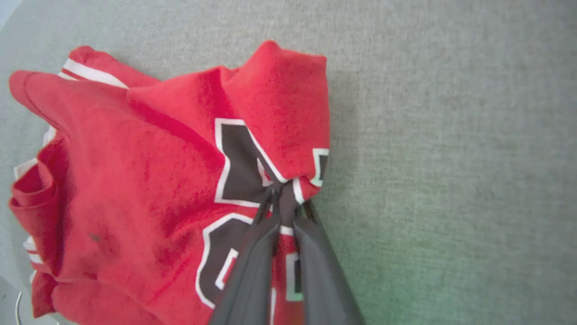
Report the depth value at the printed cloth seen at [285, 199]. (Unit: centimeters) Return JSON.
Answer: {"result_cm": 8.3}
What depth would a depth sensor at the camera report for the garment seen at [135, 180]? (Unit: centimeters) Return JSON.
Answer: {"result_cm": 10.4}
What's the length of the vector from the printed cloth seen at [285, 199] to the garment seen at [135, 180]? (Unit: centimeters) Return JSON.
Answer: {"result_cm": 7.4}
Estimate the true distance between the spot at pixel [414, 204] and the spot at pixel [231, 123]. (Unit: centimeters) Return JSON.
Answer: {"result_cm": 8.7}
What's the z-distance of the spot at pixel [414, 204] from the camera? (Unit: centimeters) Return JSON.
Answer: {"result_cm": 9.6}
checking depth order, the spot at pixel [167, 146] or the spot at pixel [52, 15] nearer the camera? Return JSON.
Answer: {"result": "spot at pixel [167, 146]"}
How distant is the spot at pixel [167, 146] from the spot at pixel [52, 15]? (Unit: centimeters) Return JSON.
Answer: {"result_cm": 33.2}
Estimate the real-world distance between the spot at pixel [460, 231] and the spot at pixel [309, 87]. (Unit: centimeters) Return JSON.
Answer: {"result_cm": 8.5}
